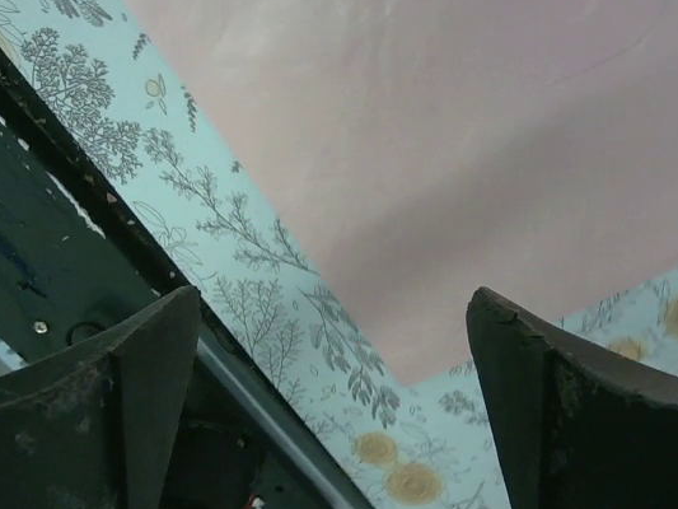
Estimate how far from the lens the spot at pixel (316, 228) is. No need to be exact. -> 27cm.
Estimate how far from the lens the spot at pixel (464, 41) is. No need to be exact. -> 22cm.
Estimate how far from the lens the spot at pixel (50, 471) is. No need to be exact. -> 7cm.
